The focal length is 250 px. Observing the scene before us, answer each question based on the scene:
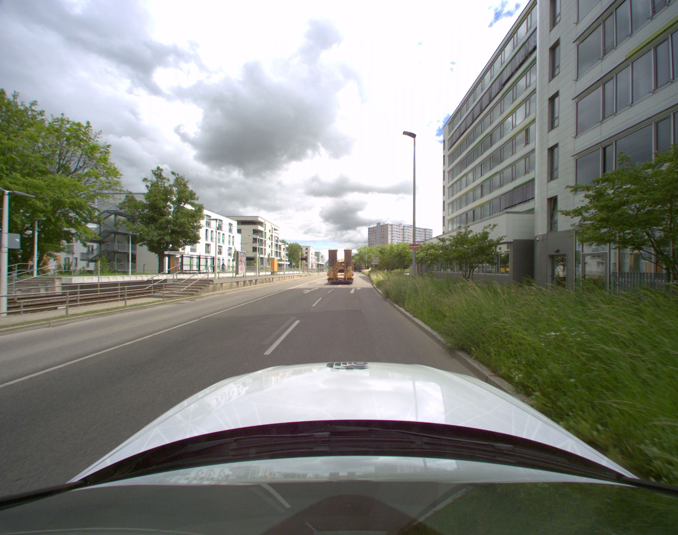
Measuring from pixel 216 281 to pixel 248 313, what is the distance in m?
8.98

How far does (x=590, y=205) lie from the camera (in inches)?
251

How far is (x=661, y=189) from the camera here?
4.51 meters

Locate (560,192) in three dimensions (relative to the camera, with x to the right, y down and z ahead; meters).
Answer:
(13.50, -4.53, 15.78)

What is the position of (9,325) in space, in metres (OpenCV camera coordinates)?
(-8.58, 1.50, 6.51)

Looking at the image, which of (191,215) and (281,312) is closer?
(281,312)

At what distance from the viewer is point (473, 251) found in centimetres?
1339

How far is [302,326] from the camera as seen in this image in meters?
6.80

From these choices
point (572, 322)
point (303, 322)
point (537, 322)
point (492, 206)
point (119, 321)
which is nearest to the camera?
point (572, 322)

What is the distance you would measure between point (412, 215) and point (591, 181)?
6.94 m

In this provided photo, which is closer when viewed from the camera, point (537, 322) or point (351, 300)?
point (537, 322)

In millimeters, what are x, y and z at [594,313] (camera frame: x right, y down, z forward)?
(3189, 589, 3220)

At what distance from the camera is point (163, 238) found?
2990 centimetres

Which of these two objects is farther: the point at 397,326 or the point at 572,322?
the point at 397,326

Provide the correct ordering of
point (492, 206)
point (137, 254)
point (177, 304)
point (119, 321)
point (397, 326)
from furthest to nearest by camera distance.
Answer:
1. point (137, 254)
2. point (492, 206)
3. point (177, 304)
4. point (119, 321)
5. point (397, 326)

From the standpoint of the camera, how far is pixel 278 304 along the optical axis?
1123 cm

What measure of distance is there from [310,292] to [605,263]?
16116 millimetres

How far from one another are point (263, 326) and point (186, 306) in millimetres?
6218

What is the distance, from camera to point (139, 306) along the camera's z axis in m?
10.1

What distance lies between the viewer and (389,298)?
11.8 metres

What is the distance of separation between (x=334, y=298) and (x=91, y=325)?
905cm

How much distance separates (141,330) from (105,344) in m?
1.40

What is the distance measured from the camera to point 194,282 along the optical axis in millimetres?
15830
